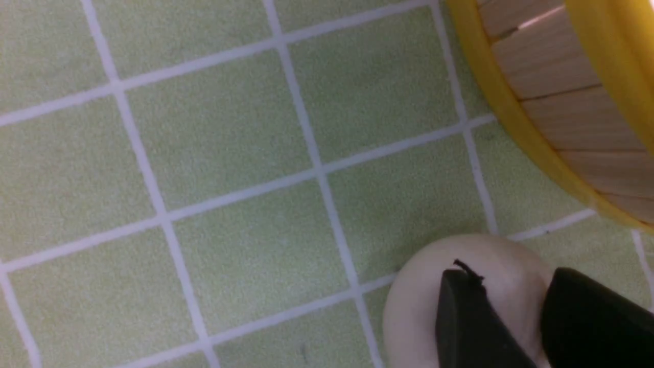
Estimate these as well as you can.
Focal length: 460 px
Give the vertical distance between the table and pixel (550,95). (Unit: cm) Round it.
Its height is 3 centimeters.
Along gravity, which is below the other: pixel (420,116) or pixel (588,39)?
Pixel (420,116) is lower.
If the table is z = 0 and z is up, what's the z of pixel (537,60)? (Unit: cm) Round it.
Its height is 3 centimeters.
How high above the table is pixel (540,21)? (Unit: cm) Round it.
Its height is 4 centimeters.
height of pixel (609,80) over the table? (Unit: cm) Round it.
Its height is 5 centimeters.
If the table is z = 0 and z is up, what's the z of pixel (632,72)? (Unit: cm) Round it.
Its height is 6 centimeters.
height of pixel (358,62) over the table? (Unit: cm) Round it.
Its height is 0 centimeters.
